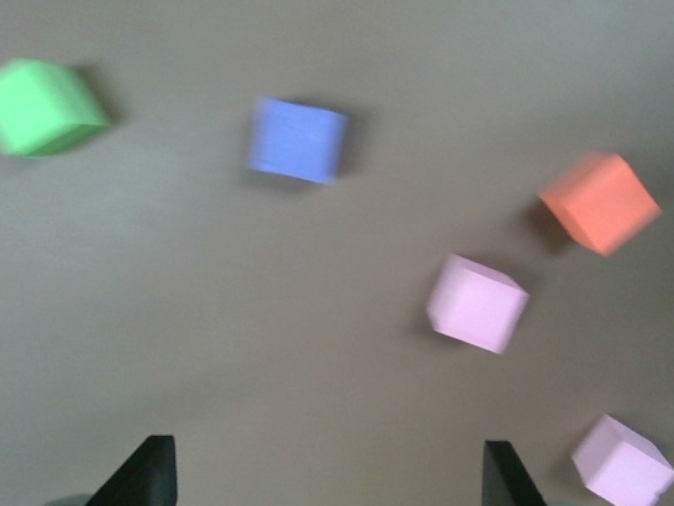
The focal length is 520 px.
Tell me whether the pink cube @ (476, 304) needs to go down or up in the image to reach the green cube @ (37, 108).
Answer:
up
With fingertips that can travel 27 centimeters in a straight line, would the gripper fail to reach the orange block @ (599, 201)?
Answer:
Yep
In this image, should the gripper shift left or right to narrow the gap between itself and the green cube @ (37, 108)?
Answer:
left
Is the pink cube @ (476, 304) to the left of the fingers?
Answer:
Nope
